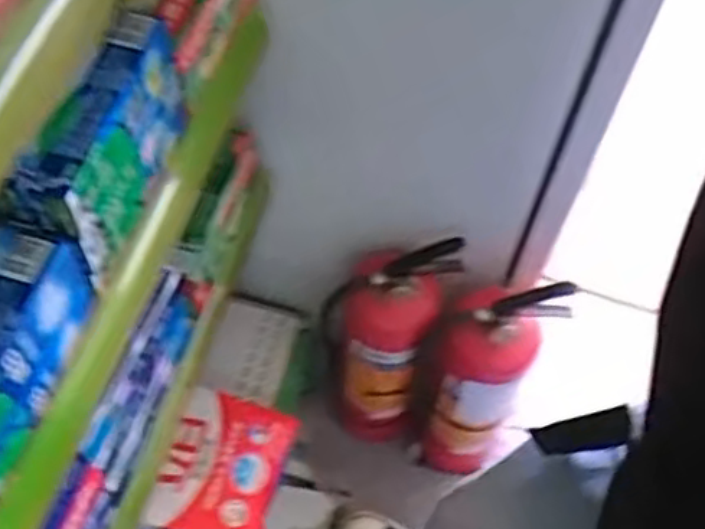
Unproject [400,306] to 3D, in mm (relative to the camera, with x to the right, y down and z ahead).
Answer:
(62, 55, 1154)

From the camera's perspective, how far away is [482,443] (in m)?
1.41

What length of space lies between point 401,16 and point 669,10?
0.28 m

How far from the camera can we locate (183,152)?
2.614 feet

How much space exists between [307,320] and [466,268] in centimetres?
38.9

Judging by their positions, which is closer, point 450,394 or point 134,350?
point 134,350

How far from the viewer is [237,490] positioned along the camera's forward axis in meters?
1.21

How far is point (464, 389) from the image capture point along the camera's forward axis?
1.24 metres

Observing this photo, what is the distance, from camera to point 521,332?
1133 millimetres

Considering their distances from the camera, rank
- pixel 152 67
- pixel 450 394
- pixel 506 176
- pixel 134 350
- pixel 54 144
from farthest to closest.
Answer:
pixel 450 394, pixel 506 176, pixel 134 350, pixel 152 67, pixel 54 144

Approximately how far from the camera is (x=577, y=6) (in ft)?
2.82

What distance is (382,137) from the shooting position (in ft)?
3.65

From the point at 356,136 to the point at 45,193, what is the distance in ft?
1.85

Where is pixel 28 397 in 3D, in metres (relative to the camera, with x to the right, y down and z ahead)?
(-0.227, 0.093, 0.616)

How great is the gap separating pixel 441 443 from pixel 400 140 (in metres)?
0.52

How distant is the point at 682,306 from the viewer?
0.42 meters

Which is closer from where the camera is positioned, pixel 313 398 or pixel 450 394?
pixel 450 394

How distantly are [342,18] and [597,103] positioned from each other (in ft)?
0.94

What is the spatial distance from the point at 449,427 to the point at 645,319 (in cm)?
35.0

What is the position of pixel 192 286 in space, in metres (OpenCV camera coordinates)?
(-0.176, 0.024, 0.972)

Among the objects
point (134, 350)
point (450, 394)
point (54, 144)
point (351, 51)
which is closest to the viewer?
point (54, 144)

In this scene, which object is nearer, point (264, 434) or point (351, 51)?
point (351, 51)

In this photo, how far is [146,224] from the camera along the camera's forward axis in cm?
74.4
